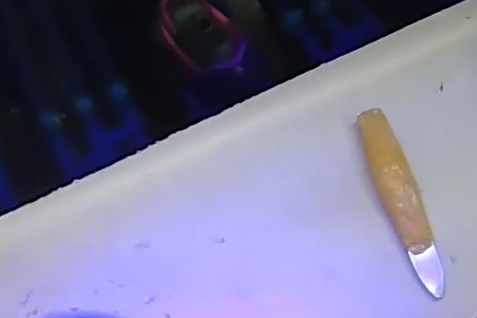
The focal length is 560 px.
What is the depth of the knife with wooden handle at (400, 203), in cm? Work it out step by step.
Endpoints: (366, 111), (441, 299)
Real size ≈ 16.8 cm
Size in pixels = √((441 − 366)² + (299 − 111)²) = 202 px
Depth = focal length × real size ÷ size in pixels = 560 × 16.8 ÷ 202 = 46.6 cm
